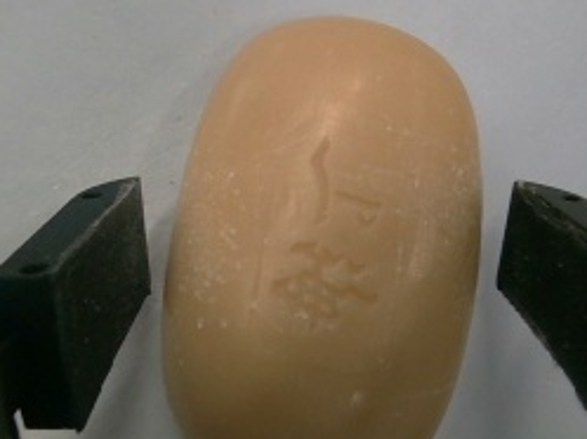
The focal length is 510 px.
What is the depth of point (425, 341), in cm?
8.2
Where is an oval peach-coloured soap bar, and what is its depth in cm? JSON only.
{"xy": [324, 241], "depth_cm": 8.0}
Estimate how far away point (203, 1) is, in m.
0.12
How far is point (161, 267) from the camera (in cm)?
10.0
